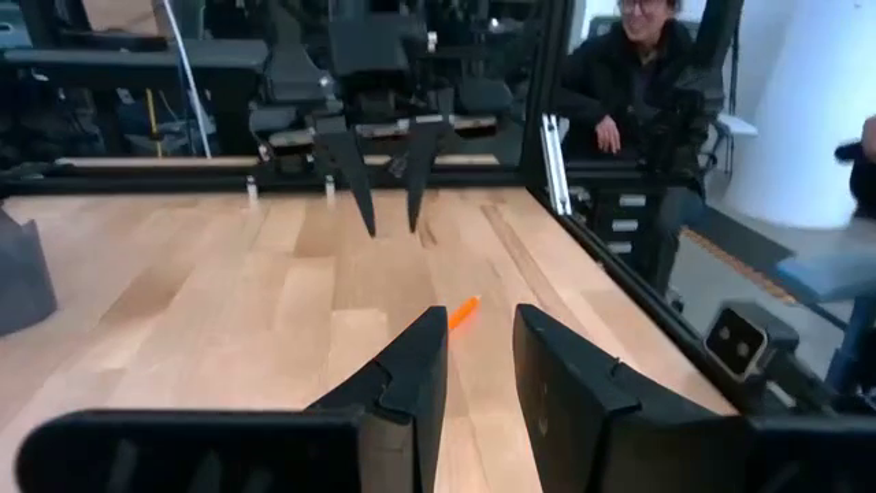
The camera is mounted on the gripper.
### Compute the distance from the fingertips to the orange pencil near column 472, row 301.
approximately 0.302 meters

